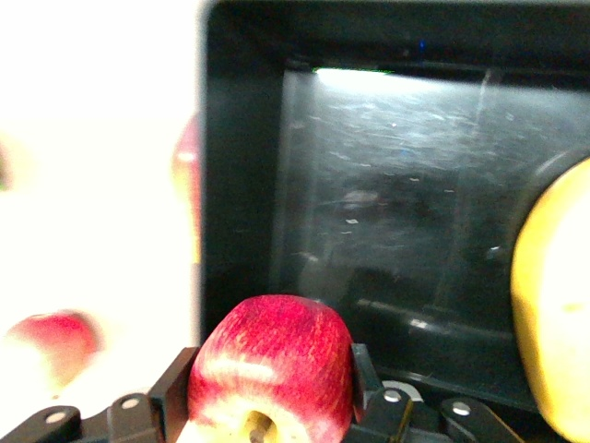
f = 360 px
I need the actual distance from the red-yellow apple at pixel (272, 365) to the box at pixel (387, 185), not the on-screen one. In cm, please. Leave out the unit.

15.5

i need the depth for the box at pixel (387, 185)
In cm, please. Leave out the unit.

23.9

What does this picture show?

A gripper holds a red and yellow apple by a black bin, with a large smooth yellow object at the right and more blurry reddish fruit on a bright white surface at the left.

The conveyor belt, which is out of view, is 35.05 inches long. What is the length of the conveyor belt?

35.05 inches

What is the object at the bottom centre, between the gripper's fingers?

A red and yellow apple

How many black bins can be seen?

There is one black bin.

